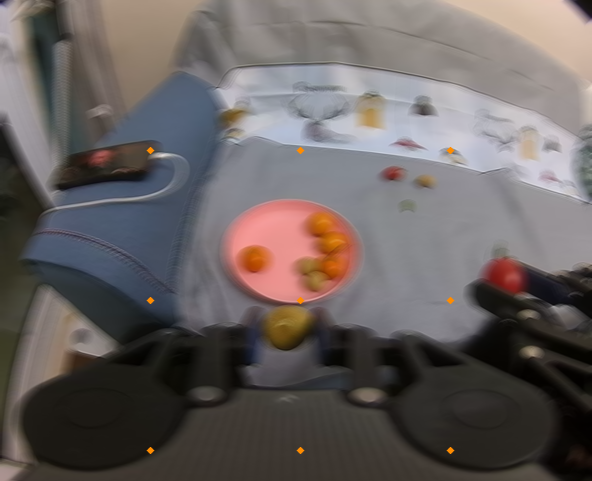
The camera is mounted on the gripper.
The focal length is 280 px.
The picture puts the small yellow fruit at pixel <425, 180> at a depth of 0.541 m.
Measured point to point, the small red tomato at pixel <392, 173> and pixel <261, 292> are 0.389 m apart.
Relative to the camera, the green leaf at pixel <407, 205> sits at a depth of 0.511 m.
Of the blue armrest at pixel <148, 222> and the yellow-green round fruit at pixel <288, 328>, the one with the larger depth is the blue armrest.
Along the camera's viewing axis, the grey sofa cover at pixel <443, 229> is 0.474 m out.
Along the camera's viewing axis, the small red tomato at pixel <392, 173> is 0.554 m out.
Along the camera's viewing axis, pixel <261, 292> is 0.376 m out.
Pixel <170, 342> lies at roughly 0.088 m from the camera.
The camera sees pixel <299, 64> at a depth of 0.628 m.
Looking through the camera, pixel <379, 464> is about 0.039 m away.
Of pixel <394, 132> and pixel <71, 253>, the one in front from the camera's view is pixel <71, 253>.
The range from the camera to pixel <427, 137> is 0.678 m.
